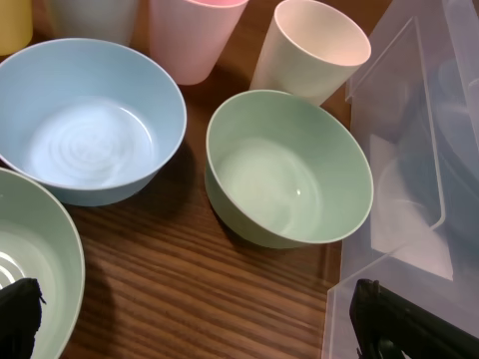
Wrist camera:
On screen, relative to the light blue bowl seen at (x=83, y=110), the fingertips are lower.
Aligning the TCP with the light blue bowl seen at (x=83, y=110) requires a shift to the left.
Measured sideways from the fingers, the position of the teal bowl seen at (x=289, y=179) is 3 in to the right.
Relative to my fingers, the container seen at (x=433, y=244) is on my right.
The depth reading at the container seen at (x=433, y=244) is 6 in.
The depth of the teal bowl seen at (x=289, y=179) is 10 in.
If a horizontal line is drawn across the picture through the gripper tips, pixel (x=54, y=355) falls below it.
